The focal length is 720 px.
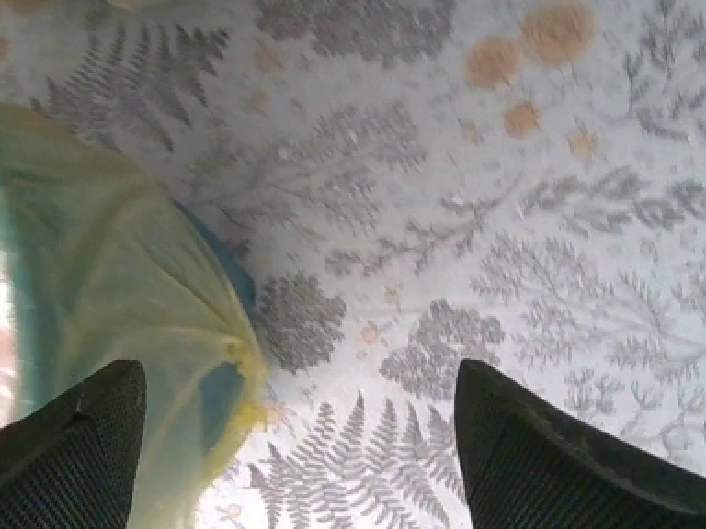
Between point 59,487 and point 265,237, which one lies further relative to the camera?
point 265,237

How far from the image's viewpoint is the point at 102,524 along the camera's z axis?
0.113 m

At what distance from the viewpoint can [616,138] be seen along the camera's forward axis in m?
0.419

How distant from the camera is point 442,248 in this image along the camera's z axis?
1.430 ft

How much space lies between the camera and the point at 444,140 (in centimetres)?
43.9

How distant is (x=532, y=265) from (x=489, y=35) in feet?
0.458

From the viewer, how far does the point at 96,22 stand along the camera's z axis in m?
0.491

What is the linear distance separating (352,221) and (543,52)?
14.9 centimetres

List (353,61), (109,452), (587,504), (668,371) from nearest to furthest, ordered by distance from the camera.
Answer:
(587,504) < (109,452) < (668,371) < (353,61)

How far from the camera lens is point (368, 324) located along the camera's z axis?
44.2 centimetres

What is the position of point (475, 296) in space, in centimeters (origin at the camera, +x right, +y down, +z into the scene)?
(7.2, 1.9, 43.1)

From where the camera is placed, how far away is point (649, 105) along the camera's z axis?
0.417 meters

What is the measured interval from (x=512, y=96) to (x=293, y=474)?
0.266 metres

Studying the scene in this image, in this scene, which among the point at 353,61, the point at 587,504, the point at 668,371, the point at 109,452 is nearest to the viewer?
the point at 587,504

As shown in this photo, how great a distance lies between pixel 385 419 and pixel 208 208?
0.177 metres

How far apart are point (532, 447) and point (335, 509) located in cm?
36.3

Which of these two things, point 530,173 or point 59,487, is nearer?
point 59,487

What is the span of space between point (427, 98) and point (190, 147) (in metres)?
0.158

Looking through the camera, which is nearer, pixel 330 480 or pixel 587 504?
pixel 587 504

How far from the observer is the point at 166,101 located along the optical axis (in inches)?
18.77

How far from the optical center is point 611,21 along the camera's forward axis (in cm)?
42.3

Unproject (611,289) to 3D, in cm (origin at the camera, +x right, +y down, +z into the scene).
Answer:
(14.5, 1.4, 41.5)

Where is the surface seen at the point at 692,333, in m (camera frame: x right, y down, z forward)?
(0.186, 0.038, 0.405)
